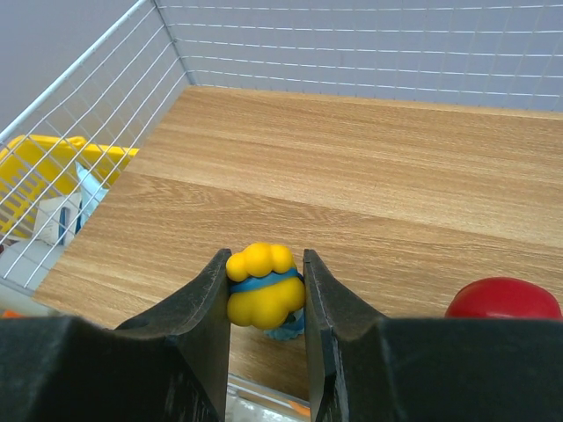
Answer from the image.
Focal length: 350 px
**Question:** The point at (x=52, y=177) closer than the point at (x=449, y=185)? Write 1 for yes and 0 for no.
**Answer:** 0

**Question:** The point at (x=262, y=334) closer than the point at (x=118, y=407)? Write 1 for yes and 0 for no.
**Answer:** 0

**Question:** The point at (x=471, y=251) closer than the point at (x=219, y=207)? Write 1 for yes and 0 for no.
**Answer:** 1

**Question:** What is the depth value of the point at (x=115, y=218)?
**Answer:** The camera is 0.211 m from the point at (x=115, y=218).

